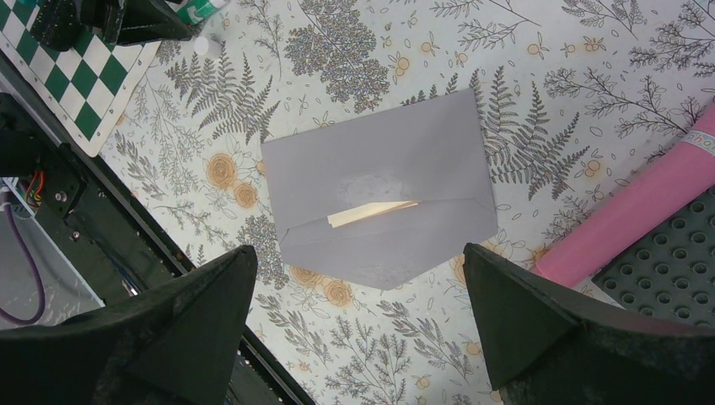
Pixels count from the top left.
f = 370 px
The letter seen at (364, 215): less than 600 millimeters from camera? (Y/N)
Y
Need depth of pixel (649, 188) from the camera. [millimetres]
251
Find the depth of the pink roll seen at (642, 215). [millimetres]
251
